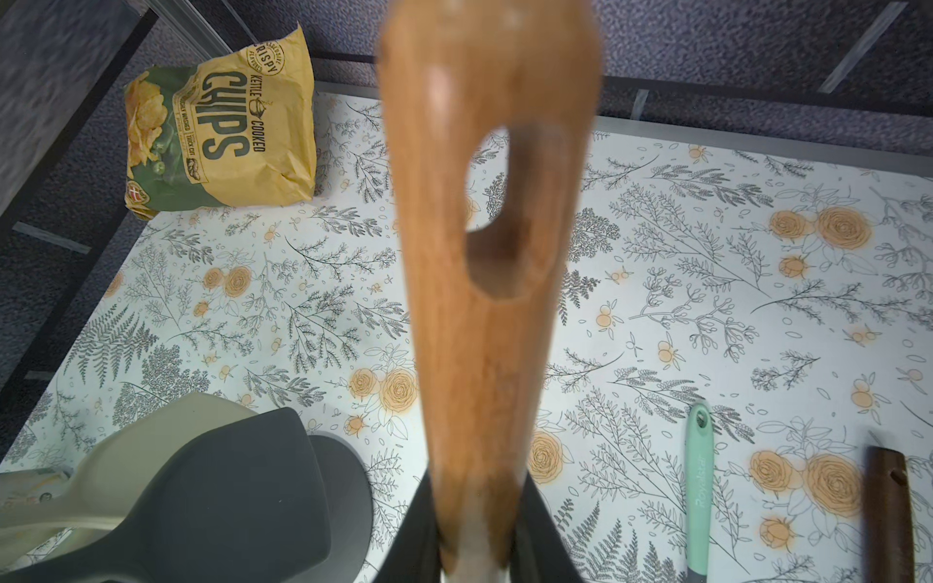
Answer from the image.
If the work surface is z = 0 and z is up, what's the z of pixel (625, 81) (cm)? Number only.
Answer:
2.1
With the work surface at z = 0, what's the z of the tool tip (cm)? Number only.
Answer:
21.6
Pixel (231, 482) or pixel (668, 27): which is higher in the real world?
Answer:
pixel (231, 482)
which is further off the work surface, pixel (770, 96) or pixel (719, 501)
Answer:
pixel (770, 96)
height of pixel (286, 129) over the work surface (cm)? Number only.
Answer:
5.2
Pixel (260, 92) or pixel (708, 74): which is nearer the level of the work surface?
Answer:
pixel (708, 74)
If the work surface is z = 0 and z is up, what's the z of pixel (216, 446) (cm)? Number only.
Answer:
13.7
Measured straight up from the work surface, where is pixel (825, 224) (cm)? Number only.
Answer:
0.0
